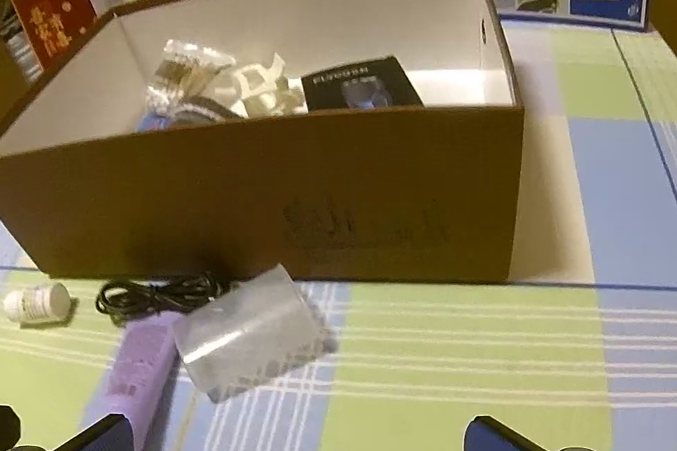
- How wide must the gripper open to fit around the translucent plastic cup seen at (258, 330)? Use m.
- about 0.073 meters
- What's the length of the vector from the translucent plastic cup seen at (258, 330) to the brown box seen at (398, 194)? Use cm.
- about 10.0 centimeters
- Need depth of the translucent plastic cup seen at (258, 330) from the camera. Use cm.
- about 27.5 centimeters
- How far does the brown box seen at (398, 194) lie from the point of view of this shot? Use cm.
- about 24.8 centimeters
